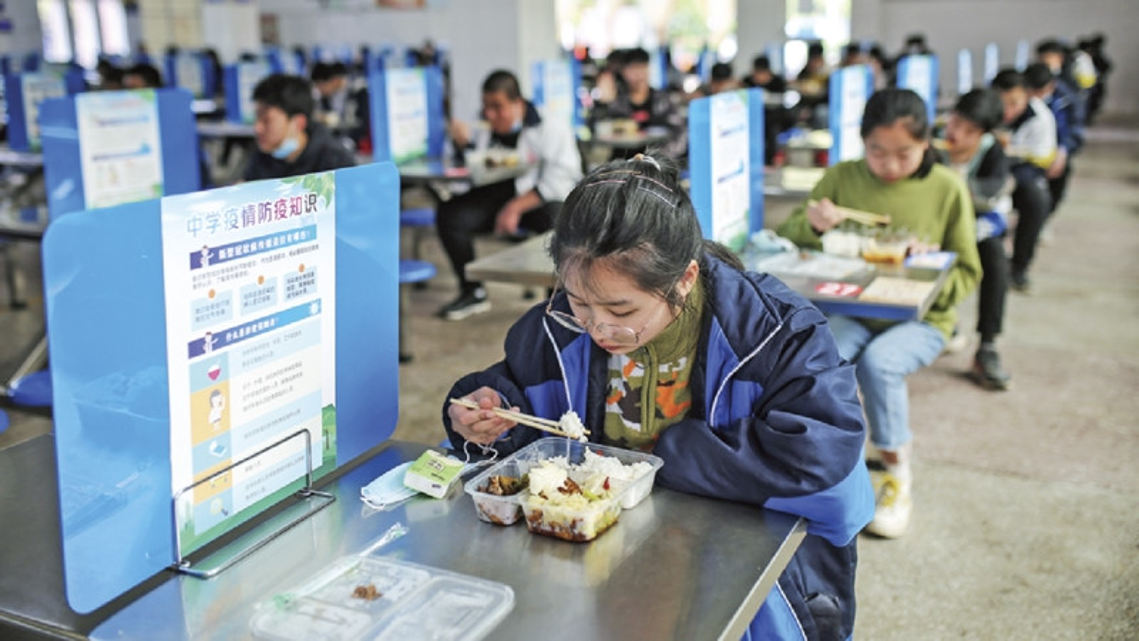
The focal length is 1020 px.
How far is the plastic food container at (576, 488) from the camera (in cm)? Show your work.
Endpoints: (478, 474), (639, 503)
Real size ≈ 22.2 cm
Size in the image = √((639 − 478)² + (503 − 474)²) = 164 px
Distance from the camera = focal length × real size ÷ size in the image = 1020 × 22.2 ÷ 164 = 138.1 cm
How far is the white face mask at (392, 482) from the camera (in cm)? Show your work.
Endpoints: (360, 489), (411, 465)
Real size ≈ 8.1 cm
Size in the image = √((411 − 360)² + (489 − 465)²) = 56 px
Distance from the camera = focal length × real size ÷ size in the image = 1020 × 8.1 ÷ 56 = 147.5 cm
